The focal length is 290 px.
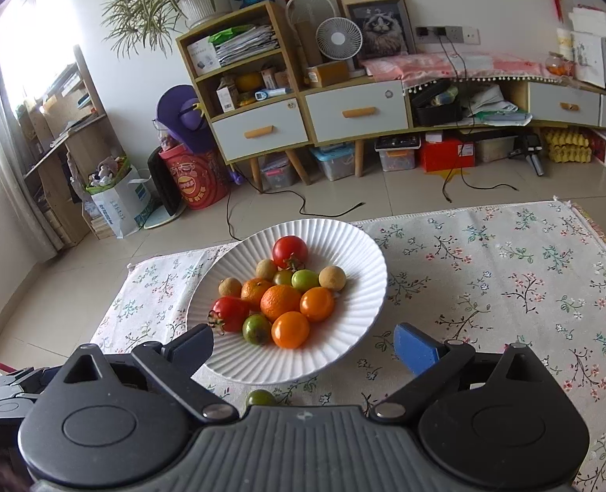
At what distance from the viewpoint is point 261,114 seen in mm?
1012

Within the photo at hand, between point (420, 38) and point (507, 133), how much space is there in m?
0.54

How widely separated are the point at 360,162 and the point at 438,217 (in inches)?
32.89

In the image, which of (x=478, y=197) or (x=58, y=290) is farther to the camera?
(x=58, y=290)

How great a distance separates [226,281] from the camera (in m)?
0.30

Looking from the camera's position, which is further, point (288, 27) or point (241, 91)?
point (241, 91)

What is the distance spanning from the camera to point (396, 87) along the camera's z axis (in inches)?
34.75

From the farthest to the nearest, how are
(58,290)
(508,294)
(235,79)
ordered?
(58,290) → (235,79) → (508,294)

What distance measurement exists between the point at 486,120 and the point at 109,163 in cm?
176.5

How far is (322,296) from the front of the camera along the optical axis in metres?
0.26

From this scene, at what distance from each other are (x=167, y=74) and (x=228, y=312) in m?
1.34

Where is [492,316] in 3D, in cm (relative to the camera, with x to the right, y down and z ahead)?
(17.8, 6.4, 22.6)

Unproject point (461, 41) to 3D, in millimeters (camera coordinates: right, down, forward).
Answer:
(688, -903, 894)

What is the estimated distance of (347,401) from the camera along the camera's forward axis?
0.692ft

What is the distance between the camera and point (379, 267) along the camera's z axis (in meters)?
0.26

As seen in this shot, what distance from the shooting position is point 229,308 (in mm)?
264

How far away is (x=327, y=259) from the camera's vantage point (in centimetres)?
31.4
